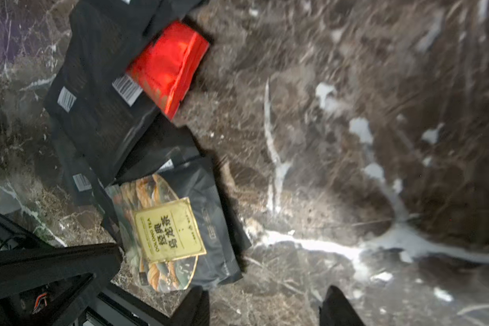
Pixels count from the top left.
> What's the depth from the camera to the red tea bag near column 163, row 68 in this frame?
Around 169 mm
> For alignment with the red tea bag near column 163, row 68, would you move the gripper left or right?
Left
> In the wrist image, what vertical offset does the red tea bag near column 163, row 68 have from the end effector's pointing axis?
54 mm up
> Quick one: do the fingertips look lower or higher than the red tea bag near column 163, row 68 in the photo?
Lower
